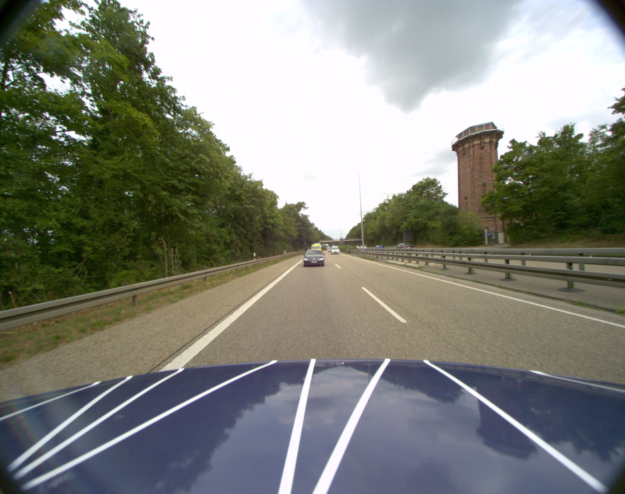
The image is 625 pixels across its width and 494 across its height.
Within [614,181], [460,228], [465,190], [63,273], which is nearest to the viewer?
[63,273]

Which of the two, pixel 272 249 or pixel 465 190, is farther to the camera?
pixel 465 190

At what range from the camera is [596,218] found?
20.0 metres

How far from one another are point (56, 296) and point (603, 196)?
3234cm

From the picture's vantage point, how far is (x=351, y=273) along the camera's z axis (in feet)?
44.7

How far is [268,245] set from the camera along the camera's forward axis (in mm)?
34063

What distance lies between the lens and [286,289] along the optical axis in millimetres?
9177

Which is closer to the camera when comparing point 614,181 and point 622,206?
point 614,181

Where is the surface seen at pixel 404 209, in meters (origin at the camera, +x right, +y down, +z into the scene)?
(23.26, -10.22, 56.31)

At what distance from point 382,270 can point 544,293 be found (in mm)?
8878

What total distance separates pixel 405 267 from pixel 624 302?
10.4 meters

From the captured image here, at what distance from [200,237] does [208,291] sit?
9.88 metres

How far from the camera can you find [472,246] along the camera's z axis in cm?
3707

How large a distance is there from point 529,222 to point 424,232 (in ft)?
87.4

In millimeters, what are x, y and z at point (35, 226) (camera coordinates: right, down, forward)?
(-7998, -651, 6303)

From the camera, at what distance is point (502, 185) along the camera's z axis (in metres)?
23.9

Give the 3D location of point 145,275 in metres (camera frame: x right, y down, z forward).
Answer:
(-7.58, 1.18, 9.86)

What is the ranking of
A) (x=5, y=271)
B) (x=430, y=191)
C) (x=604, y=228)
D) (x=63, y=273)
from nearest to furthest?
1. (x=5, y=271)
2. (x=63, y=273)
3. (x=604, y=228)
4. (x=430, y=191)

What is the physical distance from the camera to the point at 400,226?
65033mm

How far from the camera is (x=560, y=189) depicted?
2129 cm

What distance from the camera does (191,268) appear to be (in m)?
14.9

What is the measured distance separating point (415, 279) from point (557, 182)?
2384cm

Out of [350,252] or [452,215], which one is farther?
[350,252]
